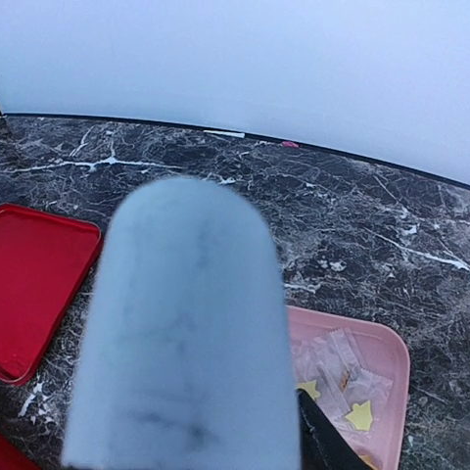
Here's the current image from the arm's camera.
Input: For the part of the pink tray at (382, 347) to be deleted by the crop, which half of the frame should be trimmed off, right or left?
Output: right
Input: With pixel columns counted from the left edge, is the centre column minus the pink tray at (382, 347)'s column positive or negative?
Output: negative
